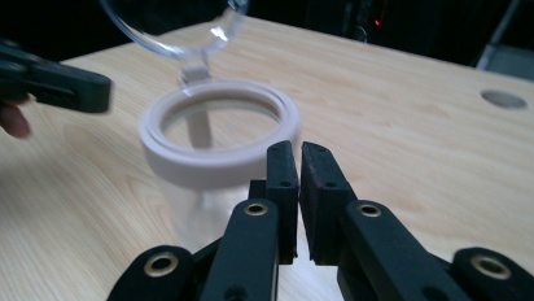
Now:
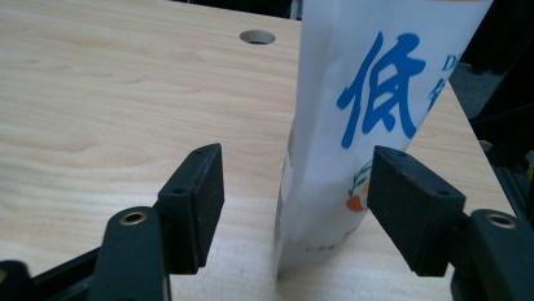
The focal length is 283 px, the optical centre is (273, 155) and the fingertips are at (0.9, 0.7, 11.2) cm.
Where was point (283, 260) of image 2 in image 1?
out of view
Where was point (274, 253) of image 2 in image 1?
out of view
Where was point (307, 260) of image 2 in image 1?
out of view
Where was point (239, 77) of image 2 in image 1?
[493, 141]
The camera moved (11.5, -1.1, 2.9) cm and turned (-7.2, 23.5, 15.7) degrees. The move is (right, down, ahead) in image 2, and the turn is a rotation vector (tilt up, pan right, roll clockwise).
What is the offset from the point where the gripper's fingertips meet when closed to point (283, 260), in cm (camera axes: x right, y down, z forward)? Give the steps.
Match in image 1: out of view, so can't triangulate
Estimated depth ≈ 15.3 cm
Right of the camera = (x − centre x) × depth / focal length = (283 − 273) × 15.3 / 283 = 0.5 cm
Down from the camera = (y − centre y) × depth / focal length = (260 − 155) × 15.3 / 283 = 5.7 cm
Offset = (right, down, depth) − fingertips = (0.5, 5.7, 15.3) − (0.9, 0.7, 11.2) = (-0.4, 5.0, 4.1) cm
Between the fingers? no
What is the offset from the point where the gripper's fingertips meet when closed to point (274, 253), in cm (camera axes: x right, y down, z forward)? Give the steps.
Match in image 1: out of view, so can't triangulate
Estimated depth ≈ 17.0 cm
Right of the camera = (x − centre x) × depth / focal length = (274 − 273) × 17.0 / 283 = 0.1 cm
Down from the camera = (y − centre y) × depth / focal length = (253 − 155) × 17.0 / 283 = 5.9 cm
Offset = (right, down, depth) − fingertips = (0.1, 5.9, 17.0) − (0.9, 0.7, 11.2) = (-0.8, 5.2, 5.8) cm
Between the fingers? no
